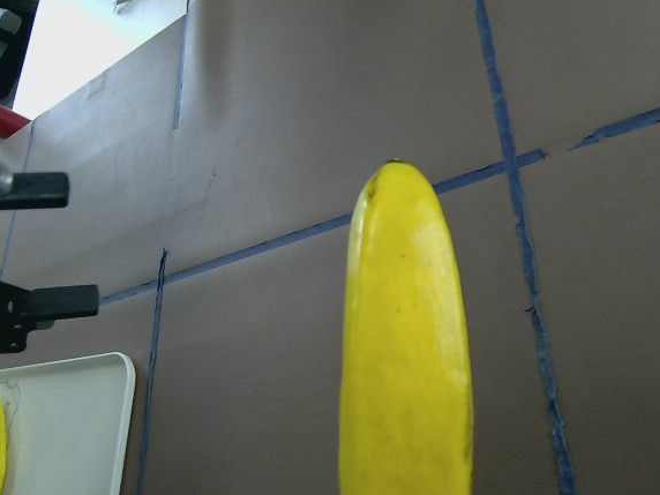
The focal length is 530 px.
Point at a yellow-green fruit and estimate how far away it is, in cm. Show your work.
Position in the image: (407, 384)
Endpoints: (344, 351), (467, 354)
Size in pixels = √((467 − 344)² + (354 − 351)²) = 123 px
Real size ≈ 2.8 cm
Depth = focal length × real size ÷ size in pixels = 530 × 2.8 ÷ 123 = 12.1 cm
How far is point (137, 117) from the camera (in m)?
0.740
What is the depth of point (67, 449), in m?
0.604
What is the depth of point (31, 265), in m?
0.794
